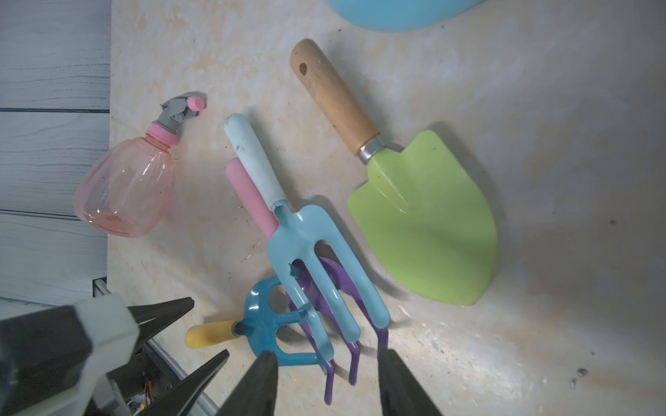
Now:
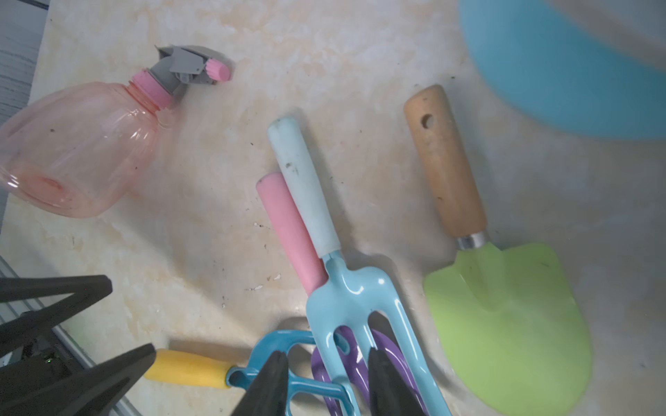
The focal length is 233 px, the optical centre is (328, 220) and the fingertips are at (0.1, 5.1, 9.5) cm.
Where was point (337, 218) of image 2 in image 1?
[284, 178]
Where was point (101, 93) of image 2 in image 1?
[128, 146]
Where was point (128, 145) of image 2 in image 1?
[153, 177]
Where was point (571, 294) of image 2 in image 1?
[462, 166]
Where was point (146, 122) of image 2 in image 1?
[162, 159]
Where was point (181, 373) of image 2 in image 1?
[208, 336]
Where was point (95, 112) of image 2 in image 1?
[127, 159]
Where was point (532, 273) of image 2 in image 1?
[424, 160]
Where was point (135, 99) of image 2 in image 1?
[152, 145]
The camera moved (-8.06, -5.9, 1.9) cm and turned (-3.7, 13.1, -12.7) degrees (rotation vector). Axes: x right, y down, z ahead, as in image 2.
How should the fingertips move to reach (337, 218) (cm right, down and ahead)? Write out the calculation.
Same point in image 1: (284, 178)
Lens distortion: small
Without the rotation = (284, 178) rotated by (3.7, -13.1, 12.7) degrees = (238, 143)
Parallax in x = 238 − 337 = -99 px
Pixels from centre = 238 − 328 = -90 px
Depth = (focal length × move right − pixels from centre × move ahead) / parallax = (233 × (-8.06) − (-90) × 1.9) / (-99) = (-1877.98 − (-171)) / (-99) = -1706.98 / (-99) = 17.2 cm
Right of the camera = (x − centre x) × depth / focal length = (337 − 328) × 17.2 / 233 = 0.7 cm
Down from the camera = (y − centre y) × depth / focal length = (218 − 220) × 17.2 / 233 = -0.1 cm
From the fingertips = (right, down, depth) − fingertips = (0.7, -0.1, 17.2) − (0.1, 5.1, 9.5) = (0.6, -5.2, 7.7) cm
If I closed now, would that point be between the fingertips? no
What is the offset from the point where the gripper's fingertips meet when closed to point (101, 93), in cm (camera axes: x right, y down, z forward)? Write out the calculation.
Same point in image 1: (128, 146)
Lens distortion: small
Without the rotation = (128, 146) rotated by (3.7, -13.1, 12.7) degrees = (34, 43)
Parallax in x = 34 − 101 = -67 px
Pixels from centre = 34 − 328 = -294 px
Depth = (focal length × move right − pixels from centre × move ahead) / parallax = (233 × (-8.06) − (-294) × 1.9) / (-67) = (-1877.98 − (-558.6)) / (-67) = -1319.38 / (-67) = 19.7 cm
Right of the camera ≈ -19.2 cm
Down from the camera ≈ -10.1 cm
From the fingertips = (right, down, depth) − fingertips = (-19.2, -10.1, 19.7) − (0.1, 5.1, 9.5) = (-19.3, -15.2, 10.2) cm
If I closed now, would that point be between the fingertips? no
